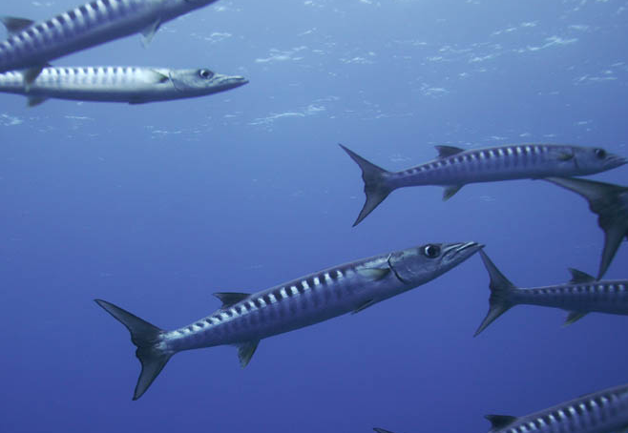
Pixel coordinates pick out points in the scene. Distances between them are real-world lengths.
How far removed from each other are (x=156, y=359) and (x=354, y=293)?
163 centimetres

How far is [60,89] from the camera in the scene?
17.4 ft

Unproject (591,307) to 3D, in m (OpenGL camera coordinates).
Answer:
(2.62, -0.86, -4.99)

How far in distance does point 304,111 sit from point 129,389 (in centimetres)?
5214

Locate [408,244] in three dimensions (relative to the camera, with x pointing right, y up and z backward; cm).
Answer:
(832, -253, -4792)

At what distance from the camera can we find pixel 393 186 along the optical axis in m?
6.27

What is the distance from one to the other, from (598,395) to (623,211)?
65.7 inches

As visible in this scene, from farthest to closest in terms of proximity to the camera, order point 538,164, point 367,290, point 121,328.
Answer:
1. point 121,328
2. point 538,164
3. point 367,290

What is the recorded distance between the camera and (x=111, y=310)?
14.1ft

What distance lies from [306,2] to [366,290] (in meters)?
18.1

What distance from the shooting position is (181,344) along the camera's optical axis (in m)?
4.26

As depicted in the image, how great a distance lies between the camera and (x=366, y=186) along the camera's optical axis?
6.34 metres

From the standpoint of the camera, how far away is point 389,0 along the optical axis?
2066 cm

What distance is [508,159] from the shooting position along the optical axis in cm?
601

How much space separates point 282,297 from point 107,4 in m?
2.74

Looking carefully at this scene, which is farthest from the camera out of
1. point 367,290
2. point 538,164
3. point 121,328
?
point 121,328

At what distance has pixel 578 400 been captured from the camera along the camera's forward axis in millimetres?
4771

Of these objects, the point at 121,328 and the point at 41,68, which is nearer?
the point at 41,68

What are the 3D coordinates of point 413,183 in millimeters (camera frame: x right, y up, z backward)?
(1139, 368, -6218)

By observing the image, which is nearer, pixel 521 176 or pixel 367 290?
pixel 367 290

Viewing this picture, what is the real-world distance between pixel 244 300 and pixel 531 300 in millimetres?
2843

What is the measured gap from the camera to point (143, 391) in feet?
14.1
